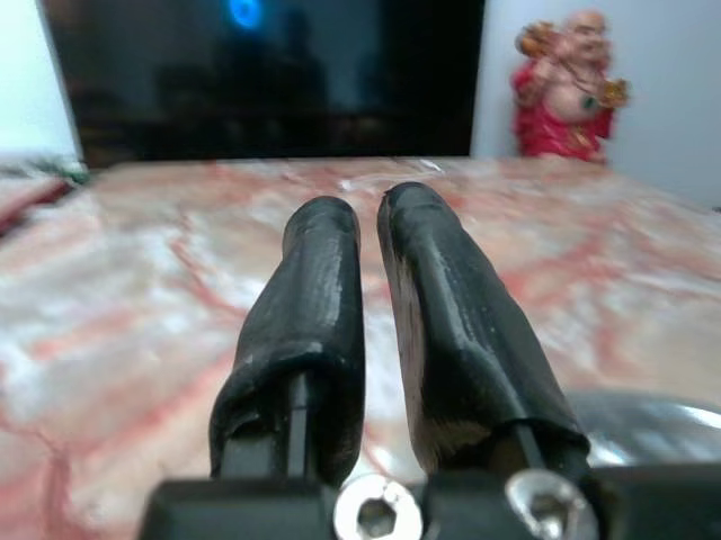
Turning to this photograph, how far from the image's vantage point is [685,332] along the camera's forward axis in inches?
13.42

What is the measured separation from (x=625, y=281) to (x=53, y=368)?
46.5 cm

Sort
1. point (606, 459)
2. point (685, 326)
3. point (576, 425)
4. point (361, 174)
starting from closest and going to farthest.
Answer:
point (576, 425) → point (606, 459) → point (685, 326) → point (361, 174)

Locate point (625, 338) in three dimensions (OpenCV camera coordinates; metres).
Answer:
(0.197, 0.054, 0.331)

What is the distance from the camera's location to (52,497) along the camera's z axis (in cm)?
20.7

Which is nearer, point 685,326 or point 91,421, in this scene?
point 91,421

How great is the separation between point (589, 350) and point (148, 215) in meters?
0.51

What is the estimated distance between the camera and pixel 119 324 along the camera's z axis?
1.107ft

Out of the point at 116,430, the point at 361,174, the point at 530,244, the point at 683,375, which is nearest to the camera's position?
the point at 116,430

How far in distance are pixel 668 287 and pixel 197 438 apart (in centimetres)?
40.9

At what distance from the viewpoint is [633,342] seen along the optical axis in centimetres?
32.7

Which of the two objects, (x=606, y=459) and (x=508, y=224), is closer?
(x=606, y=459)

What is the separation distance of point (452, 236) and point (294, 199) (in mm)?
563

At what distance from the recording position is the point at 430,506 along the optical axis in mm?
56

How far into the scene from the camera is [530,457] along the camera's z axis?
64mm

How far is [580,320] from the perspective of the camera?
1.159ft

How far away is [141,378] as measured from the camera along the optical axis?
0.28 m

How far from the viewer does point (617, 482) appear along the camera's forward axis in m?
0.05

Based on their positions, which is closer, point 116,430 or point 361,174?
point 116,430

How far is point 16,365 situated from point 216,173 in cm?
53.5

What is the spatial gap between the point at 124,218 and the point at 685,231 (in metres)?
0.69

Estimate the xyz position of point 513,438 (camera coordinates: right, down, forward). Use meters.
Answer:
(0.023, 0.026, 0.068)

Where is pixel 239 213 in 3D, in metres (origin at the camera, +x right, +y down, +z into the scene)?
(-0.153, -0.067, 0.573)
